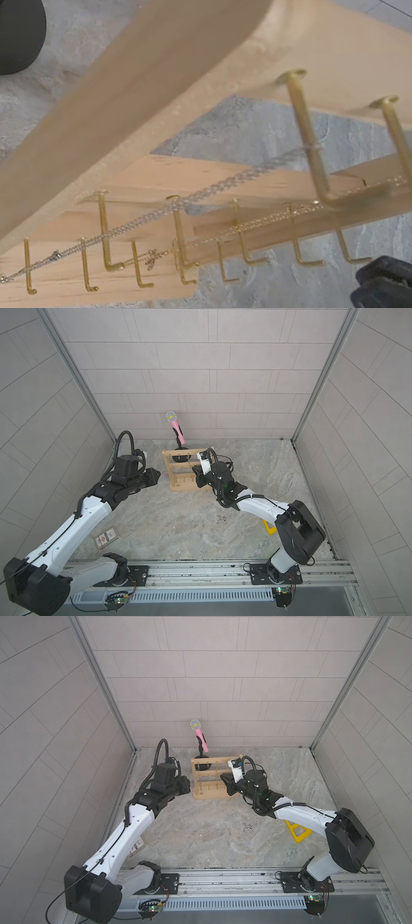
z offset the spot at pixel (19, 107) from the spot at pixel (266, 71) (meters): 0.241
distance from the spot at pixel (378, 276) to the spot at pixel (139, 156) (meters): 0.133
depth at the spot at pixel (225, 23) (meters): 0.088
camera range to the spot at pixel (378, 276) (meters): 0.208
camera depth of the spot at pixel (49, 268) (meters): 0.293
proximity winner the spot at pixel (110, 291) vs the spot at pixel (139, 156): spot at pixel (139, 156)
